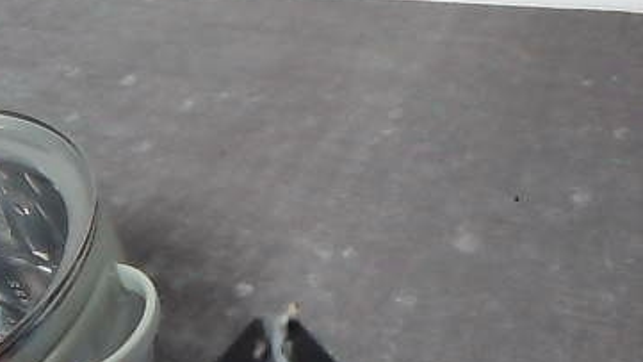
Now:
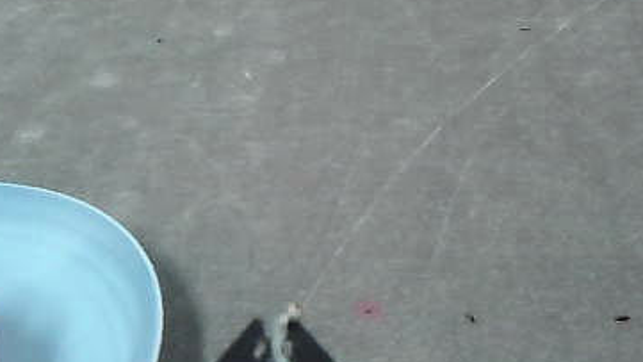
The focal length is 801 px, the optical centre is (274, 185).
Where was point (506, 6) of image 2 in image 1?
out of view
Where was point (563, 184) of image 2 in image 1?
out of view
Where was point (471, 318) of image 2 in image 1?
out of view
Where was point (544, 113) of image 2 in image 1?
out of view
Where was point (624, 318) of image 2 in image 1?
out of view
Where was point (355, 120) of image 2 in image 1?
out of view
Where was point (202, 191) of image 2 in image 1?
out of view
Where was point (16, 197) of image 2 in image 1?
out of view
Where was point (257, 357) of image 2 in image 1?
on the gripper
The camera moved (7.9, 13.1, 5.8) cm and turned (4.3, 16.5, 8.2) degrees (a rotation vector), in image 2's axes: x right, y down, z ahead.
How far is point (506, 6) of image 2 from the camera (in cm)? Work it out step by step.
Same point in image 1: out of view, so can't triangulate
Depth: about 50.8 cm
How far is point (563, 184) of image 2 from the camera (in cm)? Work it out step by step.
Same point in image 1: out of view, so can't triangulate
Depth: about 35.4 cm
